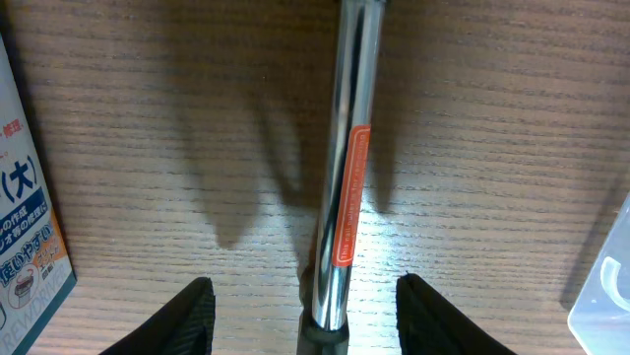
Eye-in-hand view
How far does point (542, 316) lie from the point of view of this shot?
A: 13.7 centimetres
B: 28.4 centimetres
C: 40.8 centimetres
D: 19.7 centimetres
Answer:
A
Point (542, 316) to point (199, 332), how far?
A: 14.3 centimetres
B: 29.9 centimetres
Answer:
A
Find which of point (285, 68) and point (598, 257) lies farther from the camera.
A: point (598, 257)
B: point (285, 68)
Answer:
A
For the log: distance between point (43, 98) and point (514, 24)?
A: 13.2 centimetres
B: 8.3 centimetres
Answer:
A
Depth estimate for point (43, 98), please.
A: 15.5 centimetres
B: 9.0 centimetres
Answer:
B
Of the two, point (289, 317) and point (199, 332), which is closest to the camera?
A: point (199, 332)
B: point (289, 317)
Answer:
A
